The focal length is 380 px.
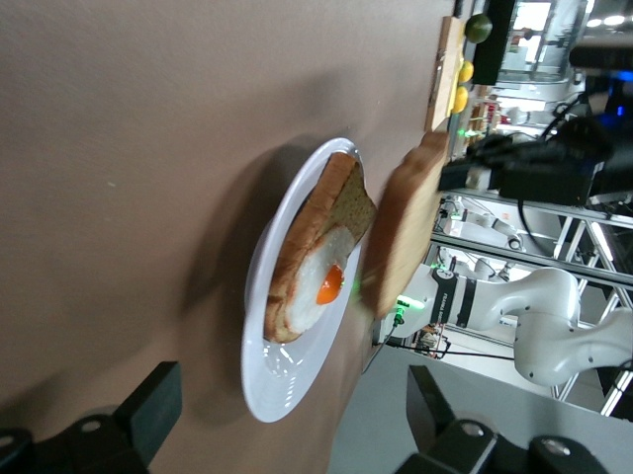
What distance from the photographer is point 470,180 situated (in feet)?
1.035

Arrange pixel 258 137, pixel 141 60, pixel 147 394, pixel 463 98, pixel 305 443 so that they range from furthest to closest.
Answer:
pixel 463 98
pixel 305 443
pixel 258 137
pixel 141 60
pixel 147 394

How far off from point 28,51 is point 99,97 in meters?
0.025

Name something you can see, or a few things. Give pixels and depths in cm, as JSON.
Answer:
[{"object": "egg-topped slice", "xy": [315, 266], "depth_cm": 26.7}, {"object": "plate", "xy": [282, 390], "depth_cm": 29.3}]

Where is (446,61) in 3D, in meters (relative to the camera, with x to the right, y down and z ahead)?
(0.286, -0.405, 0.858)

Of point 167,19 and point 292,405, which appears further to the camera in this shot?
point 292,405

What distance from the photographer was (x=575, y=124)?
305 millimetres

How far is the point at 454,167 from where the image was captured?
12.40 inches

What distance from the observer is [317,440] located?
590 mm

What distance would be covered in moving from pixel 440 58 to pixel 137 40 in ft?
2.684

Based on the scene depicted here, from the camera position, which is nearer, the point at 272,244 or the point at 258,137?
the point at 272,244

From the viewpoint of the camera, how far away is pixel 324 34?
28.8cm

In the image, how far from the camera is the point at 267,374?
10.41 inches

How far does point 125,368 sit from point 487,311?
787 millimetres

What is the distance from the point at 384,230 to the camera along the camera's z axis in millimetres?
272

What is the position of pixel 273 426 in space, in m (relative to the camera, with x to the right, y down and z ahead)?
(-0.046, 0.186, 0.384)

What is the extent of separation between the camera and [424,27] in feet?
2.065

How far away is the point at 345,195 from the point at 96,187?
16.6 cm
